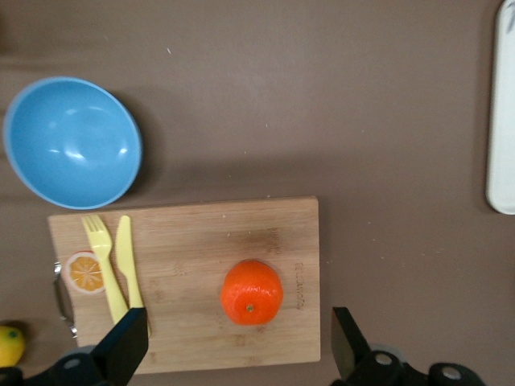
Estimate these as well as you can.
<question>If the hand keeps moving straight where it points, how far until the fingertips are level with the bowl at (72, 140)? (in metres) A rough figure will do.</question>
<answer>Something like 0.19 m.</answer>
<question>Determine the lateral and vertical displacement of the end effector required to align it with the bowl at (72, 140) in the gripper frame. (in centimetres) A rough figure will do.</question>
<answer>Move 20 cm left and 11 cm up.</answer>
